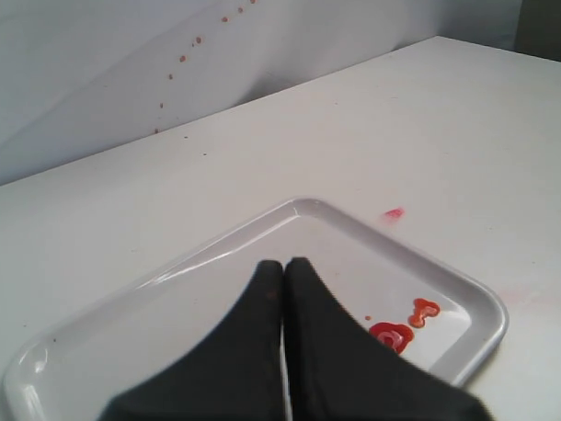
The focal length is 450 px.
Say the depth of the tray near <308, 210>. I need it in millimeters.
398 millimeters

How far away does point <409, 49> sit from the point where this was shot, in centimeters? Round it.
77 centimeters

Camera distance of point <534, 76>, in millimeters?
628 millimeters

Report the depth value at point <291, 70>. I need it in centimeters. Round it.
65 centimeters

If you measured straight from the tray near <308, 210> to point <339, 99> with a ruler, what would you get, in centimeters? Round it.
26 centimeters

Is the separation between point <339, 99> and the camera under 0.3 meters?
no

